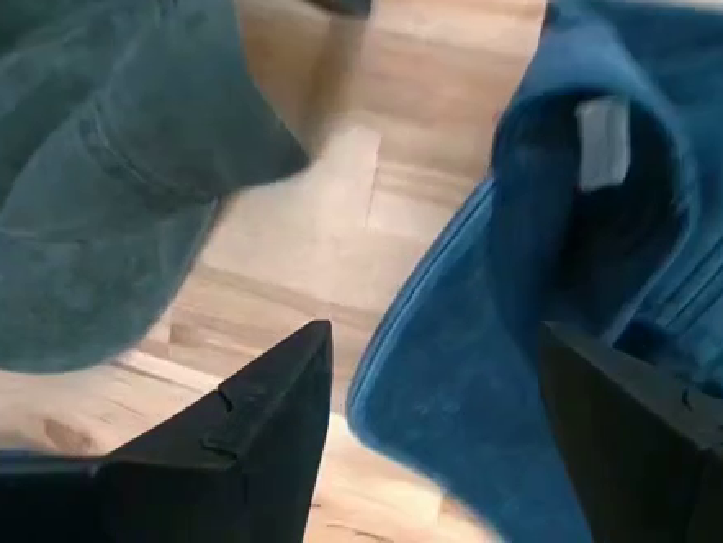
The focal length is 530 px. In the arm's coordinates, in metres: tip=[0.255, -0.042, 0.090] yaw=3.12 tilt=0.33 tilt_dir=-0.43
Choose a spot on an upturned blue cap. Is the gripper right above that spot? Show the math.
Upturned blue cap: at (676, 200)
Spot straight below the gripper: (499, 241)
Offset right in the picture: about 0.054 m
Offset up in the picture: about 0.022 m
Picture right, in the arm's axes = (cos(yaw), sin(yaw)) = (cos(3.12), sin(3.12)) = (-1.000, 0.022)
Picture up, in the arm's axes = (-sin(yaw), cos(yaw)) = (-0.022, -1.000)
Move = offset right * picture right + offset up * picture up = 0.054 * (-1.000, 0.022) + 0.022 * (-0.022, -1.000) = (-0.054, -0.021) m
New position = tip + move = (0.255, -0.042) + (-0.054, -0.021) = (0.201, -0.063) m
Distance to move = sqrt((-0.054)^2 + (-0.021)^2) = 0.058 m
Lined up (within 0.02 m)? 0.058 >= 0.02, so no
